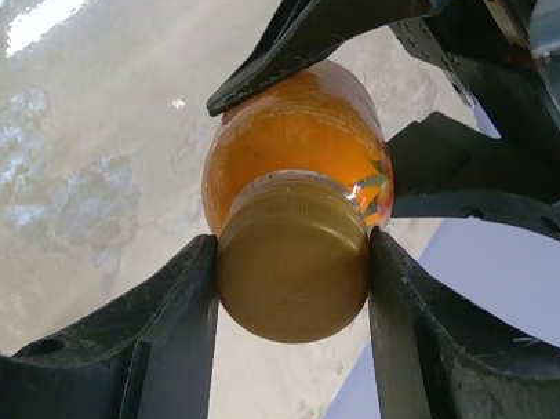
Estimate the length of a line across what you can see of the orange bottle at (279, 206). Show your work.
Physical size ≈ 6.0 cm
Edges: (207, 219), (392, 188)
Apparent size = sqrt((392 - 207)^2 + (219 - 188)^2) = 188 px
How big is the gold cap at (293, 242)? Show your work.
Physical size ≈ 4.2 cm
Edges: (293, 179), (293, 342)
Apparent size = 342 - 179 = 163 px
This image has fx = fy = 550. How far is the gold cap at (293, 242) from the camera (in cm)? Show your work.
Depth = focal length * physical size / apparent size = 550 * 4.2 / 163 = 14.2 cm
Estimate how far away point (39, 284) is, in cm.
39.6
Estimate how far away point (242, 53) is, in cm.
50.1
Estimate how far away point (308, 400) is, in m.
0.66
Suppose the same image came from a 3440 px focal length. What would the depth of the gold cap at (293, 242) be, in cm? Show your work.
Depth = focal length * physical size / apparent size = 3440 * 4.2 / 163 = 88.6 cm
